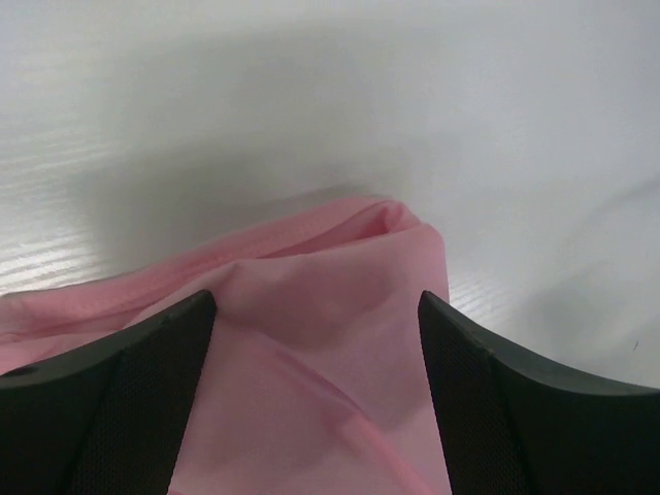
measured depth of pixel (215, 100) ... 163 mm.
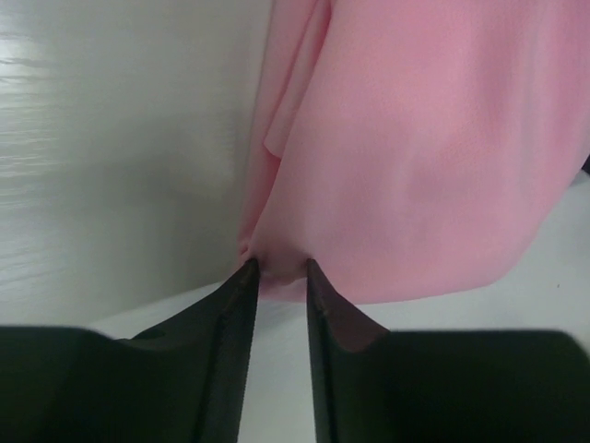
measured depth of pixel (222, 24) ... 111 mm.
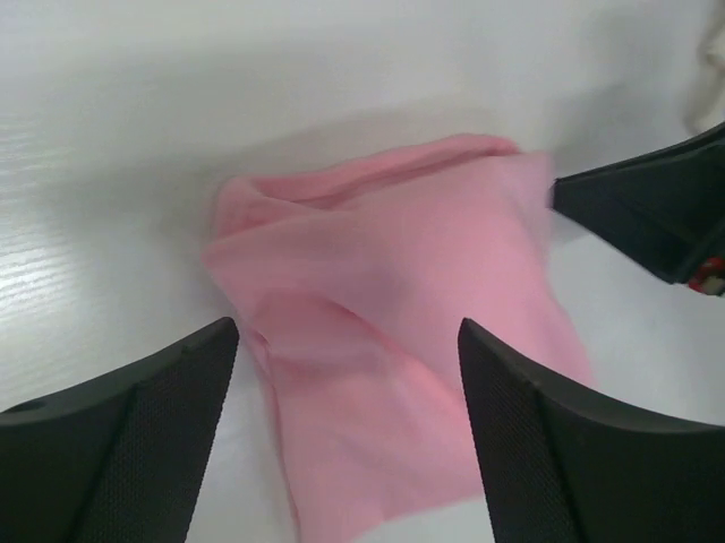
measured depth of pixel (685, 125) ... 383 mm.
